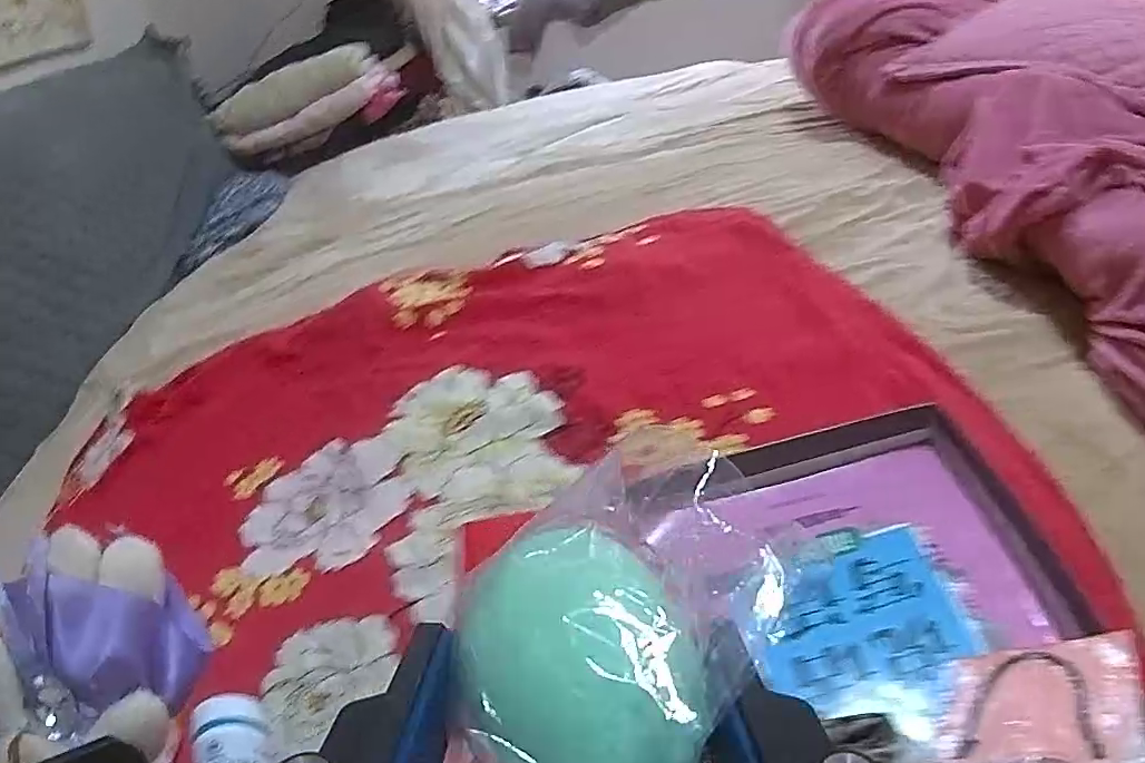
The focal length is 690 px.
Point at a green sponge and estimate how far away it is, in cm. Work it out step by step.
Pixel: (583, 671)
Edge pixels: (494, 755), (691, 634)
Size in the image = sqrt((691 - 494)^2 + (755 - 634)^2) = 231 px
True size ≈ 3.4 cm
Depth = focal length * true size / size in the image = 690 * 3.4 / 231 = 10.2 cm
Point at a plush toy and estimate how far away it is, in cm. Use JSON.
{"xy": [130, 566], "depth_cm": 14.3}
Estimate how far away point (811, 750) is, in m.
0.082
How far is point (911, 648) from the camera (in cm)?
31.2
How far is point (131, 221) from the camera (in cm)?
117.6
